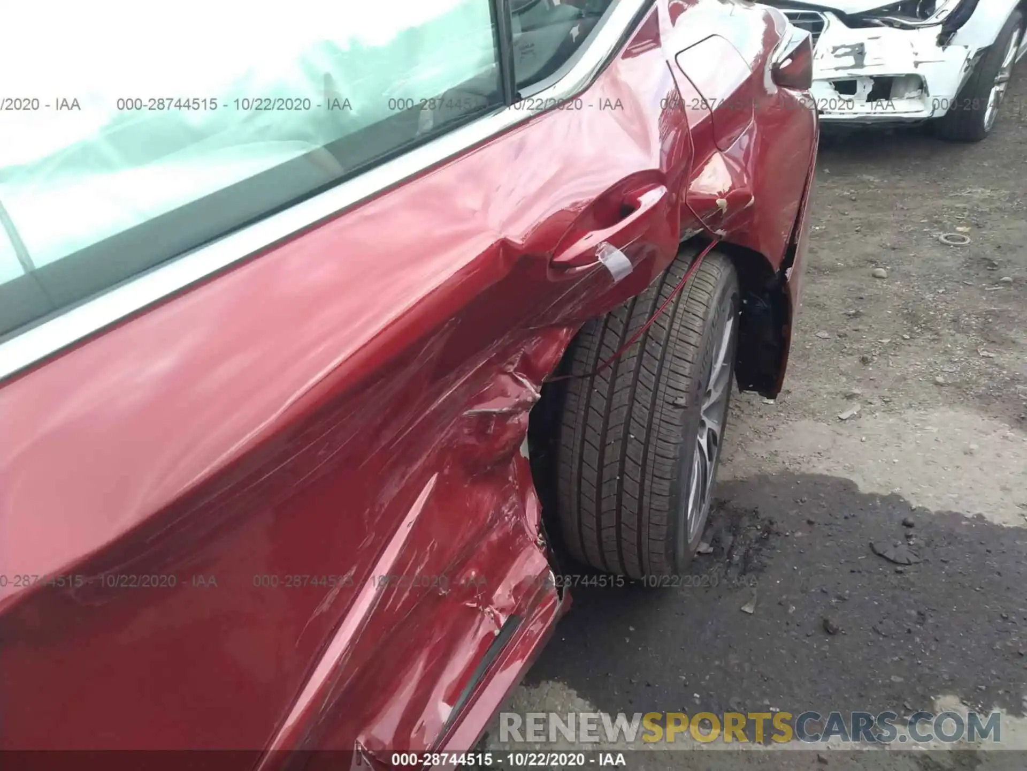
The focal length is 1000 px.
The range from the camera to the black tire seen at column 642, row 422 is 2.06 metres.
